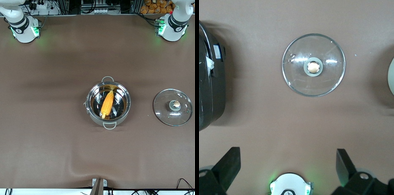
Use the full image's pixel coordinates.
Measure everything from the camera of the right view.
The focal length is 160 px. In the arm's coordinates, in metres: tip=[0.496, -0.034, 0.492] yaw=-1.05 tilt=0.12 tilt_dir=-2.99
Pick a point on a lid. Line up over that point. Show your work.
Lid: at (314, 64)
Going straight down, the gripper lands at: (301, 86)
Offset right in the image ≈ 0.046 m
Offset up in the image ≈ 0.084 m
Image right, in the arm's axes = (cos(yaw), sin(yaw)) = (cos(-1.05), sin(-1.05)) = (0.498, -0.867)
Image up, in the arm's axes = (-sin(yaw), cos(yaw)) = (0.867, 0.498)
Move = offset right × image right + offset up × image up = 0.046 × (0.498, -0.867) + 0.084 × (0.867, 0.498) = (0.096, 0.002) m
New position = tip + move = (0.496, -0.034) + (0.096, 0.002) = (0.592, -0.032) m
Length of the move = √(0.096² + 0.002²) = 0.096 m
Already lined up (within 0.02 m)? 0.096 ≥ 0.02, so no
